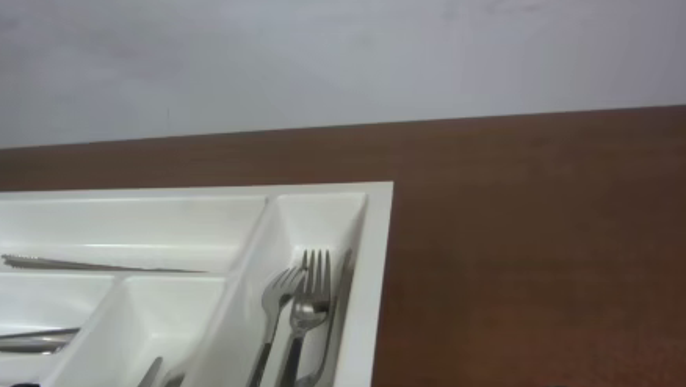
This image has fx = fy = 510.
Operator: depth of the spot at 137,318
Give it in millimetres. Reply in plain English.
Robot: In this image, the depth of the spot at 137,318 is roughly 331mm.
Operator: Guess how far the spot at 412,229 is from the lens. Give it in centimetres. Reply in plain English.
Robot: Measured from the camera, the spot at 412,229 is 42.3cm away.
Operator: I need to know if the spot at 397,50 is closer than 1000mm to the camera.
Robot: Yes
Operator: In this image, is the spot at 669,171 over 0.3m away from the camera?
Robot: Yes
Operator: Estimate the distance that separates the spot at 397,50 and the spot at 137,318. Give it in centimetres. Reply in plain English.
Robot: A straight line from the spot at 397,50 to the spot at 137,318 would be 40.1cm long.
